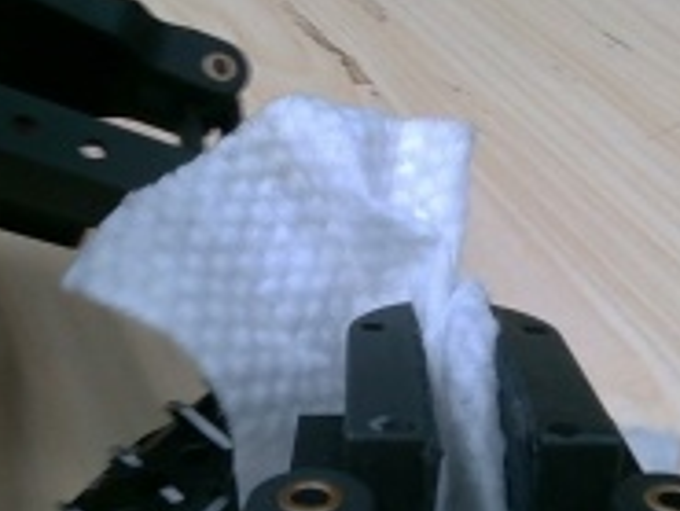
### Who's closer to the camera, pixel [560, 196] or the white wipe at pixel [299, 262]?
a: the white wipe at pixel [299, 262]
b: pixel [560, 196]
a

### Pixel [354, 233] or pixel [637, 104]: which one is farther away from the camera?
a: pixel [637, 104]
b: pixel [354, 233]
a

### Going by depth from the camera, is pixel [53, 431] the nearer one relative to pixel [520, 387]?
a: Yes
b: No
b

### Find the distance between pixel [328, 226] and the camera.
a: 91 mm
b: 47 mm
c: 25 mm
a

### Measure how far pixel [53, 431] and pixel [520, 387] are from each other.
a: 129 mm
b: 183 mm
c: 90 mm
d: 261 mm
a

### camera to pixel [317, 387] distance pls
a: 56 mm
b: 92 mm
b

